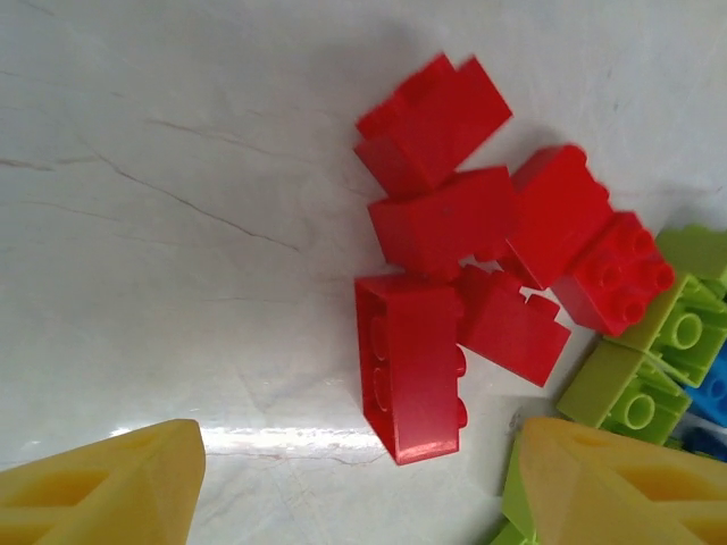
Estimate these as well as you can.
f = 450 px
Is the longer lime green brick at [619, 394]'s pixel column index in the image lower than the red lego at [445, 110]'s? no
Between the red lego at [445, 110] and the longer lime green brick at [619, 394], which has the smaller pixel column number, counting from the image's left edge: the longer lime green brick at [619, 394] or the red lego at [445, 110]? the red lego
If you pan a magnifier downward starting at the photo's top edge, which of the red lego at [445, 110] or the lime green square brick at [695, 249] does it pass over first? the red lego
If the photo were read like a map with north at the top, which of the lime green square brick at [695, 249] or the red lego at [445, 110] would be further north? the red lego
